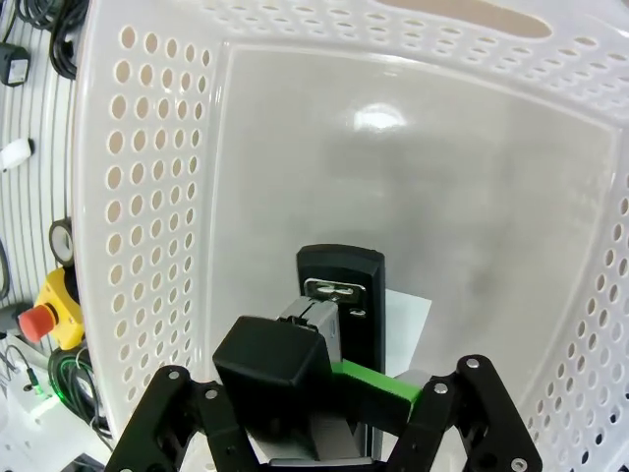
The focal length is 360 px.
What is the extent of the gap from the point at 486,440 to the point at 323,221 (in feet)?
0.360

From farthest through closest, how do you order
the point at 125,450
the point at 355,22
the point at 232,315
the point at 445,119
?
the point at 232,315
the point at 445,119
the point at 355,22
the point at 125,450

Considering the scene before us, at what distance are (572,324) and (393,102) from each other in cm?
13.5

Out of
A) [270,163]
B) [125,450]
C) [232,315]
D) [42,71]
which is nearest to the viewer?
[125,450]

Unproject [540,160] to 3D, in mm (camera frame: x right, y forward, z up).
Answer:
(95, 127, 34)

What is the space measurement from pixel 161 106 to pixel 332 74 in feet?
0.230

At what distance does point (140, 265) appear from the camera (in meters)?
0.134

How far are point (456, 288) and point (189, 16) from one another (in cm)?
15.9

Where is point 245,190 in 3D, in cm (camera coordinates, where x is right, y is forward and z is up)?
(-3.2, 16.2, 2.4)

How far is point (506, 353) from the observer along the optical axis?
15.4cm

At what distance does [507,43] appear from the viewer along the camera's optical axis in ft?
0.289

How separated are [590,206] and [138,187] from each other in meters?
0.189

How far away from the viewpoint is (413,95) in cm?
13.3

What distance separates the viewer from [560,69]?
8.9 centimetres

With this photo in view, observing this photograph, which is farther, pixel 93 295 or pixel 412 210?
pixel 412 210

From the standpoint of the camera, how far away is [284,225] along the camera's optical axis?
0.534 ft

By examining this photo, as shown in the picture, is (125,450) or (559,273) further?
(559,273)

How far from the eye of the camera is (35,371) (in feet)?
1.459

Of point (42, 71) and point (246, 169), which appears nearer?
point (246, 169)

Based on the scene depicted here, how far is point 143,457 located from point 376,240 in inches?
4.79

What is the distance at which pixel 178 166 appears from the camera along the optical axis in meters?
0.142

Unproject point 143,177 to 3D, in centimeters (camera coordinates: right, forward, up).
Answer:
(-6.5, 12.4, 2.5)

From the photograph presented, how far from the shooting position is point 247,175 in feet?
0.526
